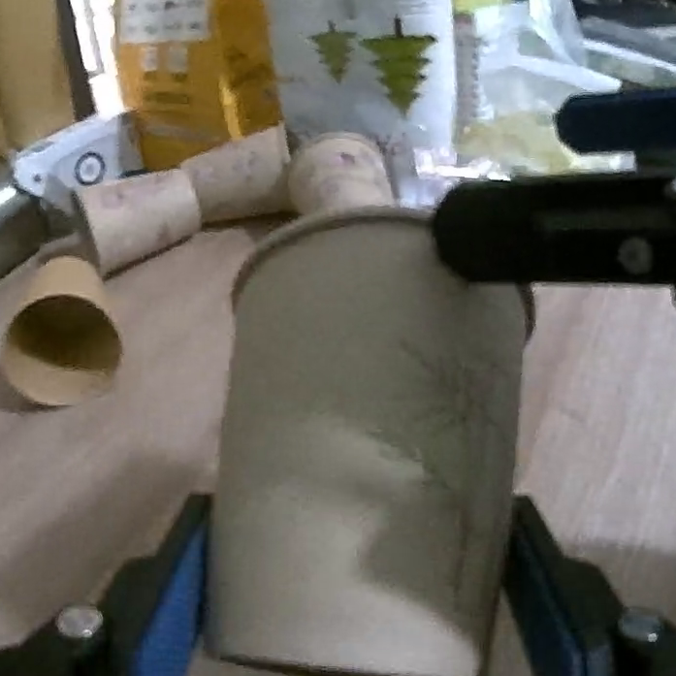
Is the tan paper cup at pixel (368, 440) down or up from the brown paper cup at pixel (136, 217) as it appears in the image?
down

Which direction, right or left, gets the tan paper cup at pixel (368, 440) over to the brown paper cup at pixel (136, 217)?
left

Does the tan paper cup at pixel (368, 440) measure more than 2.4 cm in width? Answer yes or no.
Yes.

Would carrying the brown paper cup at pixel (136, 217) to the tan paper cup at pixel (368, 440) move it farther from the camera or closer to the camera?
closer

